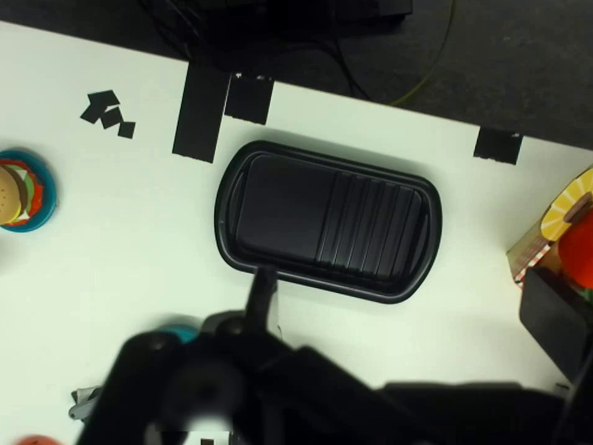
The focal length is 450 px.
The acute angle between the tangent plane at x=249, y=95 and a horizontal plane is 2 degrees.
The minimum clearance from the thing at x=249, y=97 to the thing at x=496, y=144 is 240 mm.
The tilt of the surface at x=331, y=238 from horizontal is 2 degrees.
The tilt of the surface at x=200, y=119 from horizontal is 0 degrees.
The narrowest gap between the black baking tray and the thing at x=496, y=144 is 64 mm.
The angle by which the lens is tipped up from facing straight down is 11 degrees.
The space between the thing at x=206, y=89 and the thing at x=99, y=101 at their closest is 72 mm.
